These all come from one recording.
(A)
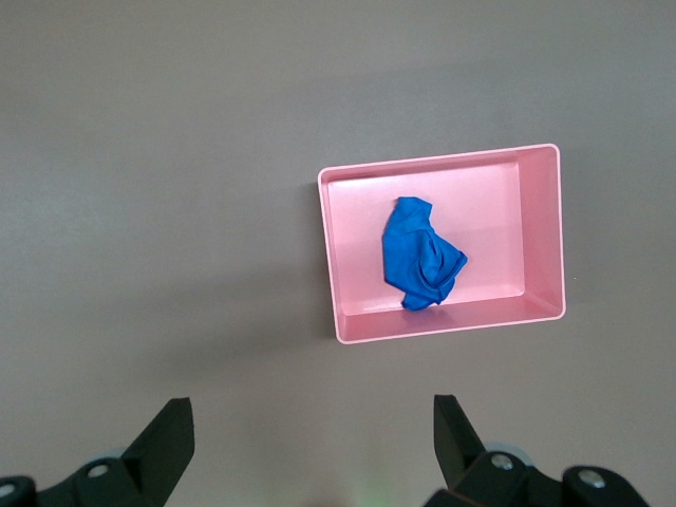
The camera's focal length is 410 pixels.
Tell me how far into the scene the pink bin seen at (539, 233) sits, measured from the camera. 23.6 inches
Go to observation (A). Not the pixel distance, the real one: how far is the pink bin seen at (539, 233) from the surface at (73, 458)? 33.2 inches
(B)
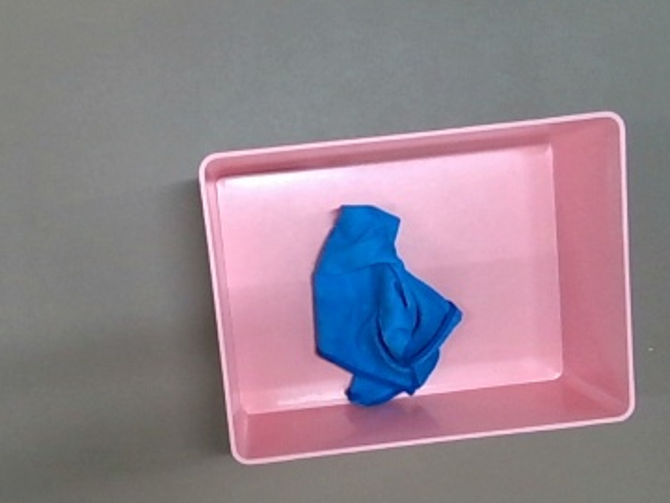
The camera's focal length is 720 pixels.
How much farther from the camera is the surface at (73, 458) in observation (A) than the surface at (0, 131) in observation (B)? 3.7 inches
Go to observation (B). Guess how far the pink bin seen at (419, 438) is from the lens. 22.6 inches
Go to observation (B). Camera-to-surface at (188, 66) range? 24.2 inches
